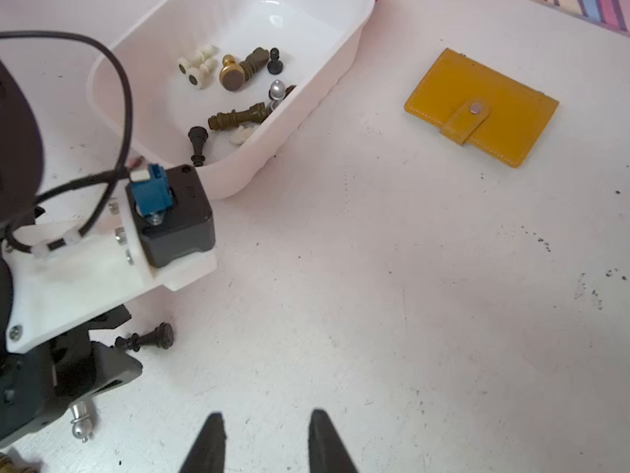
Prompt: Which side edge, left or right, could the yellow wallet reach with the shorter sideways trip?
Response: right

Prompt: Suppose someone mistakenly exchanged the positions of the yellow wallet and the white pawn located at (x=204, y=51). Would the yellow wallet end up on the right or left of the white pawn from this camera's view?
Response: left

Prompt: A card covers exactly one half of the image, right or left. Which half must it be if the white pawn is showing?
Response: right

